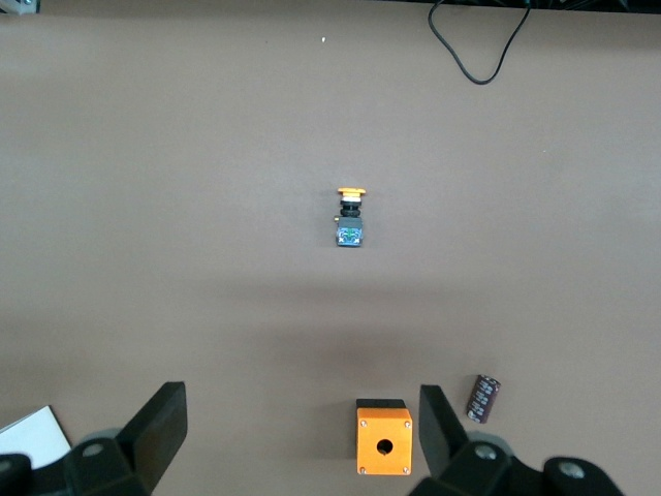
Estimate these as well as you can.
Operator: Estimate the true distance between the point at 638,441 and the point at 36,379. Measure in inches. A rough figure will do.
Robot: 36 inches
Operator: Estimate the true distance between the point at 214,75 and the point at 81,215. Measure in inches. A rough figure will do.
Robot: 11 inches
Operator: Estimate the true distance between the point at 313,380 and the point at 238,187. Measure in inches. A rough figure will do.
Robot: 12 inches
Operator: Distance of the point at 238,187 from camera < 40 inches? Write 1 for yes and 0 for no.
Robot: 1
